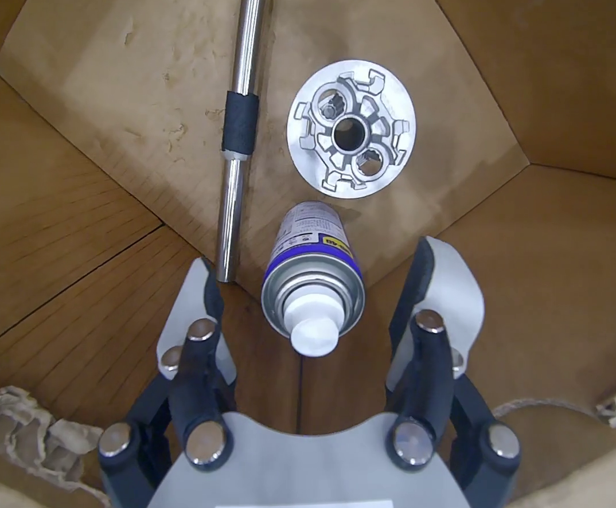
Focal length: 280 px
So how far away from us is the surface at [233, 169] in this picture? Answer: 19.0 cm.
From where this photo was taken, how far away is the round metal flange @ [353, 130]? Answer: 19.1 cm.
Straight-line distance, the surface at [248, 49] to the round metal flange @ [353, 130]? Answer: 8.3 cm.
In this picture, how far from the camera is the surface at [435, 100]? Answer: 18.3 cm.
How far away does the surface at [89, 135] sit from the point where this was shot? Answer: 19.0 cm.
